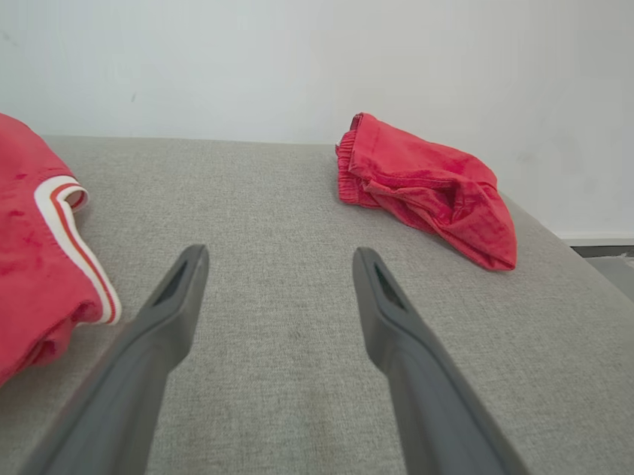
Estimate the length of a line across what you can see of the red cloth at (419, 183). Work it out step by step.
Physical span ≈ 15.2 cm
Edge pixels: (337, 145), (514, 228)
Span in the image = √((514 − 337)² + (228 − 145)²) = 195 px
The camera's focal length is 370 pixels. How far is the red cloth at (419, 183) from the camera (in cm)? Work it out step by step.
Distance = focal length × physical span / span in the image = 370 × 15.2 / 195 = 28.8 cm
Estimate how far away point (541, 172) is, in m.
0.742
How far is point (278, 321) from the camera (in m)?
0.206
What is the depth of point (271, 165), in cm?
37.4
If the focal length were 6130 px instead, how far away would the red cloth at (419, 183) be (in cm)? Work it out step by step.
Distance = focal length × physical span / span in the image = 6130 × 15.2 / 195 = 477.8 cm
